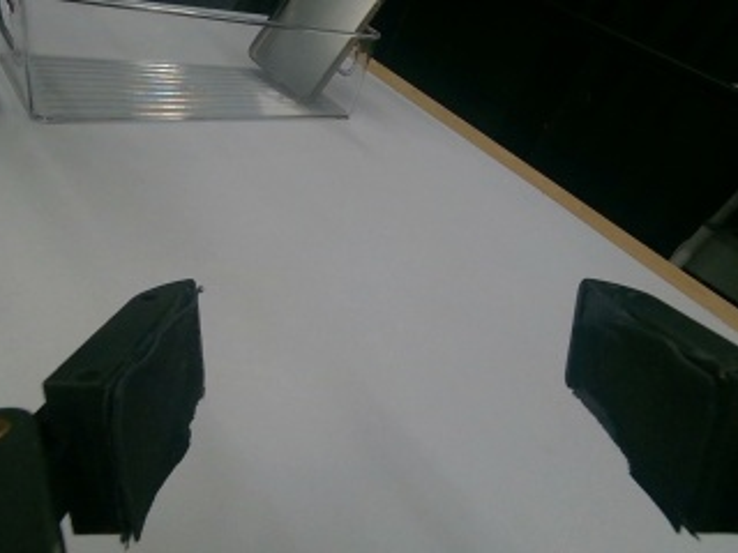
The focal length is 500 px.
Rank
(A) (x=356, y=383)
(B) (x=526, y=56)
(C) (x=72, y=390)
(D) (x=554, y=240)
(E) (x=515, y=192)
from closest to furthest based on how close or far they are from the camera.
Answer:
(C) (x=72, y=390) → (A) (x=356, y=383) → (D) (x=554, y=240) → (E) (x=515, y=192) → (B) (x=526, y=56)

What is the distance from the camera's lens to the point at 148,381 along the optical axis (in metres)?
0.069

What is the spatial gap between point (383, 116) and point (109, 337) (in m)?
0.442

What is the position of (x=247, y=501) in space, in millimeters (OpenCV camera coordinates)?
(-41, 76, 166)

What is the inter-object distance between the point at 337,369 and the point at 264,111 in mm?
253

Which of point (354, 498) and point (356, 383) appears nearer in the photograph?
point (354, 498)

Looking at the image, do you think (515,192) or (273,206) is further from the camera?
(515,192)

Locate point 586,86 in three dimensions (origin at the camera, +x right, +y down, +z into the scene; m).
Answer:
(0.610, -0.535, 1.438)

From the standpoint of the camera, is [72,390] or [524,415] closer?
[72,390]

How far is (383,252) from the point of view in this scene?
12.00 inches

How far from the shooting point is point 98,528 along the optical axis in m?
0.064

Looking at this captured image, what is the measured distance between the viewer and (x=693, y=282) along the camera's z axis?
0.477 meters

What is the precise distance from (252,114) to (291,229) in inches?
5.68

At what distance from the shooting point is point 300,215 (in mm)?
305

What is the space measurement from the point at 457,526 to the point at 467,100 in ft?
5.040

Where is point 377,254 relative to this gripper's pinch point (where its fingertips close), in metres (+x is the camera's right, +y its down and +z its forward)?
(0.002, -0.020, 0.188)

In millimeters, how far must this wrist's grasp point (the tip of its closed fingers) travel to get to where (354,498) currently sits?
100

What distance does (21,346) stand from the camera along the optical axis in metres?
0.179

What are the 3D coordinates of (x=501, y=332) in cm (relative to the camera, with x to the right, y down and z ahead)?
(7.3, 3.1, 28.3)

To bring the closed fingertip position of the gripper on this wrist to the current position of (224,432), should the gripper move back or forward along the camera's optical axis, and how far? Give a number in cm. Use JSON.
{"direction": "forward", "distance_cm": 6.9}

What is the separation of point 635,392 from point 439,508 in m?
0.130

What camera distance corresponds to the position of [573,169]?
5.813 ft

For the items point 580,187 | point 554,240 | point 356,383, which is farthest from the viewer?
point 580,187

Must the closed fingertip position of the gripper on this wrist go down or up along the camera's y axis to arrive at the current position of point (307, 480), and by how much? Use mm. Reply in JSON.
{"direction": "down", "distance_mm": 67}

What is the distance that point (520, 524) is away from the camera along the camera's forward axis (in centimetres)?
19.5

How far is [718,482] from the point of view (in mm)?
67

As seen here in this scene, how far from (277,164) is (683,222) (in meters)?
1.707
